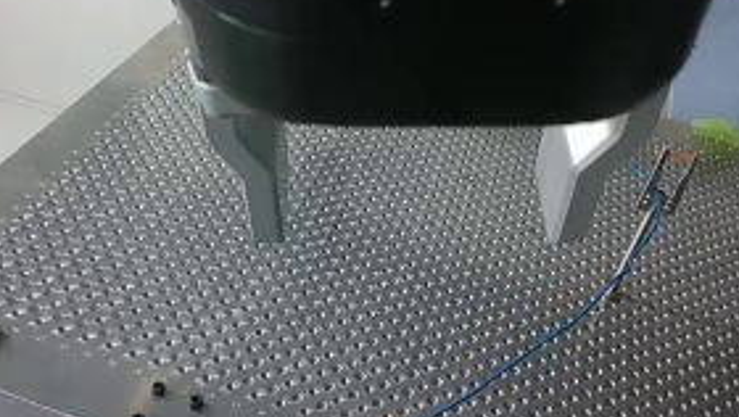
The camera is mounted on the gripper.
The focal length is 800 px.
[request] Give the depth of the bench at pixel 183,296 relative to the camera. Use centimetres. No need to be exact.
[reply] ~67 centimetres
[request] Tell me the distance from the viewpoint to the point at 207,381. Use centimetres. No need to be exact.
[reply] ~61 centimetres
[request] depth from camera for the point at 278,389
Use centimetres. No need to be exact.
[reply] ~62 centimetres
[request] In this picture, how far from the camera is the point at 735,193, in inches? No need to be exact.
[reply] ~38 inches
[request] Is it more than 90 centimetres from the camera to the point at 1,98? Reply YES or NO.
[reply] YES
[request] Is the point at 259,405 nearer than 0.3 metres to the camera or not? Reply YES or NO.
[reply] NO
